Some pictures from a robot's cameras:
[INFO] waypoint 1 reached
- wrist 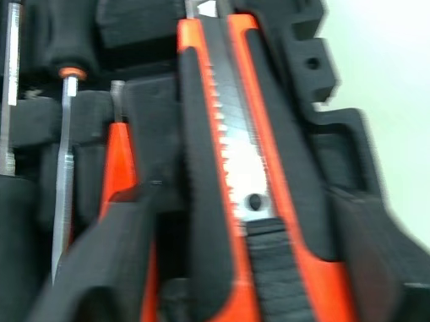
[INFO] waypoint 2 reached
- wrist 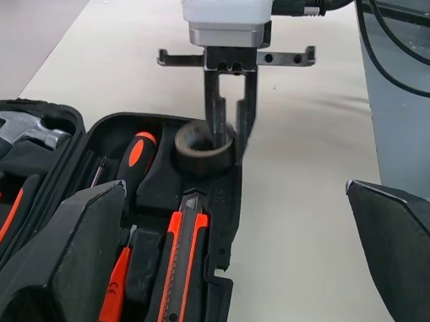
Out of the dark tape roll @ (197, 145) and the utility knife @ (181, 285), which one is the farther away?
the dark tape roll
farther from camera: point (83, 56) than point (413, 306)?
yes
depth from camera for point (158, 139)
0.303 meters
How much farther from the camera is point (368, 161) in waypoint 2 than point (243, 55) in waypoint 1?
0.191 meters
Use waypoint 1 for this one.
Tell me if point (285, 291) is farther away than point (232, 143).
no
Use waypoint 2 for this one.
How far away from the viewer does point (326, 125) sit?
0.334 meters
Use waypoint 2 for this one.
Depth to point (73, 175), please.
0.265 meters
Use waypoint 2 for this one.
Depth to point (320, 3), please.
0.244 meters
